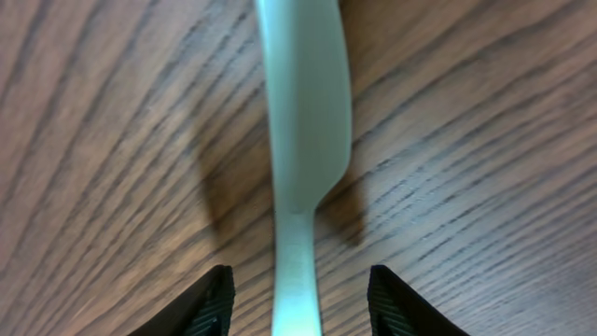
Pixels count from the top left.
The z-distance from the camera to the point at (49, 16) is 2.9 inches.
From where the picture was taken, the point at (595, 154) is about 3.4 inches away.
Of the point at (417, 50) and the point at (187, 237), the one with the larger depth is the point at (187, 237).
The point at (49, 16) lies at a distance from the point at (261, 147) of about 2.4 inches.
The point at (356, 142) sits 3.5 inches from the camera.
